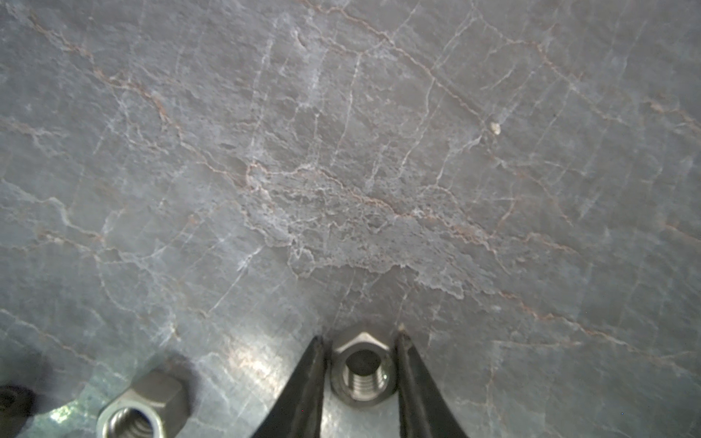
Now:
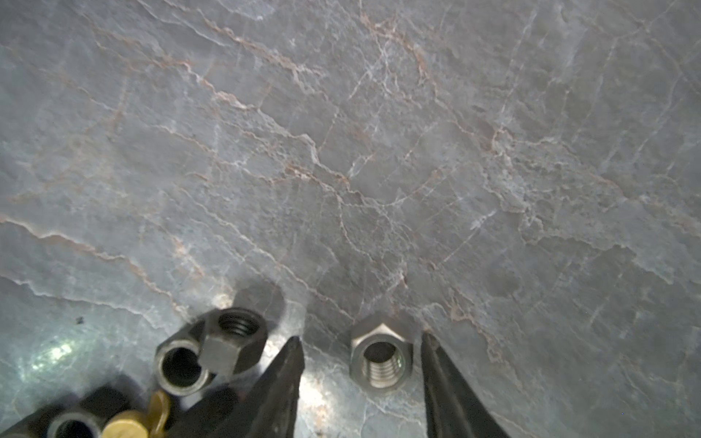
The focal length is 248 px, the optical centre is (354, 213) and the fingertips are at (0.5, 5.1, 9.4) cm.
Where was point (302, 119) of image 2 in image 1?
[48, 183]
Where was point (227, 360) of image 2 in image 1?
out of view
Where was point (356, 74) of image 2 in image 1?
[97, 129]
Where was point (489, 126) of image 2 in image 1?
[240, 161]
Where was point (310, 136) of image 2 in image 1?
[58, 199]
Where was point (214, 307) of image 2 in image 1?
out of view
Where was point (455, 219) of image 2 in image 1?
[220, 262]
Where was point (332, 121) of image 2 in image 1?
[79, 180]
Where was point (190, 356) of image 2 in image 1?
out of view
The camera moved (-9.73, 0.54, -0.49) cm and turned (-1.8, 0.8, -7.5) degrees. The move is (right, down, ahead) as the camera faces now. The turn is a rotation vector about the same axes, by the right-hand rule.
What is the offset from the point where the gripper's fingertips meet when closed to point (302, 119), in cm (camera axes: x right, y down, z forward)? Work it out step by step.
Same point in image 1: (48, 183)
Lens distortion: small
With the camera's turn undone = (48, 183) rotated by (1.8, -0.8, 7.5) degrees = (44, 134)
Parallax in x = 44 - 302 = -258 px
Pixels from centre = 44 - 354 = -310 px
Depth = (focal length × move right - pixels from centre × move ahead) / parallax = (248 × (-9.73) - (-310) × (-0.49)) / (-258) = (-2413.04 - 151.9) / (-258) = -2564.94 / (-258) = 9.9 cm
Right of the camera ≈ -2.1 cm
Down from the camera ≈ -3.5 cm
From the fingertips = (right, down, depth) - fingertips = (-2.1, -3.5, 9.9) - (0.5, 5.1, 9.4) = (-2.6, -8.6, 0.5) cm
Between the fingers? no
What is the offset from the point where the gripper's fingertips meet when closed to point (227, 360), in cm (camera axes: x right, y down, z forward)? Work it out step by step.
Same point in image 1: out of view, so can't triangulate
Depth by eye ≈ 8.2 cm
Right of the camera ≈ -4.3 cm
Down from the camera ≈ 4.6 cm
From the fingertips = (right, down, depth) - fingertips = (-4.3, 4.6, 8.2) - (0.5, 5.1, 9.4) = (-4.8, -0.5, -1.2) cm
Between the fingers? maybe
